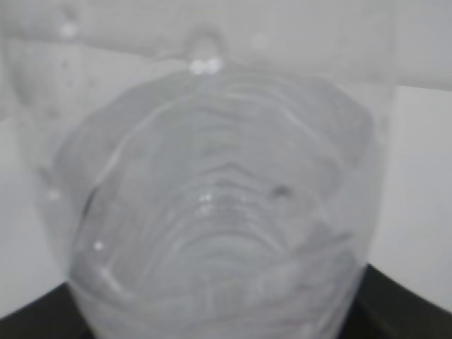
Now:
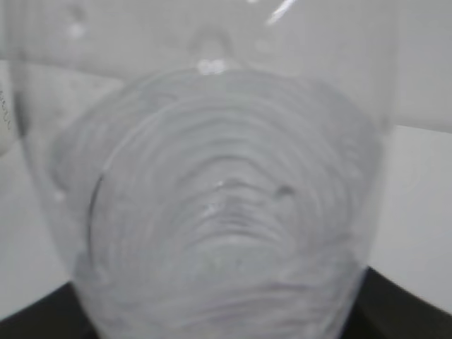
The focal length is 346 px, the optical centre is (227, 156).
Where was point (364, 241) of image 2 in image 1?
[426, 238]
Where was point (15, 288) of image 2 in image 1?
out of view
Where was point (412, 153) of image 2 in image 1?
out of view
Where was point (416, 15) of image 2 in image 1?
out of view
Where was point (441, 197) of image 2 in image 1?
out of view
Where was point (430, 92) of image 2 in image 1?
out of view
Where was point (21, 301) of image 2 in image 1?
out of view
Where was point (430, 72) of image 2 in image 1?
out of view
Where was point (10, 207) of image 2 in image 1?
out of view
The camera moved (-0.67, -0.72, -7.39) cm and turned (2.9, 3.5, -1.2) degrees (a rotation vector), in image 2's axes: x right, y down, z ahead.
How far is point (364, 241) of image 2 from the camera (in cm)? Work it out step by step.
Match in image 1: (426, 238)
Lens distortion: small
Without the rotation = (426, 238) rotated by (-2.9, -3.5, 1.2) degrees = (399, 258)
Disparity in x = 399 - 364 = 35 px
Pixels from centre = 399 - 227 = 172 px
Depth = (focal length * move right - pixels from centre * move ahead) / disparity = (346 * (-0.67) - 172 * (-7.39)) / 35 = (-231.82 - (-1271.08)) / 35 = 1039.26 / 35 = 29.7 cm
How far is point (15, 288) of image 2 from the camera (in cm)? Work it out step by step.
Match in image 1: out of view, so can't triangulate
Depth by eye ≈ 27.1 cm
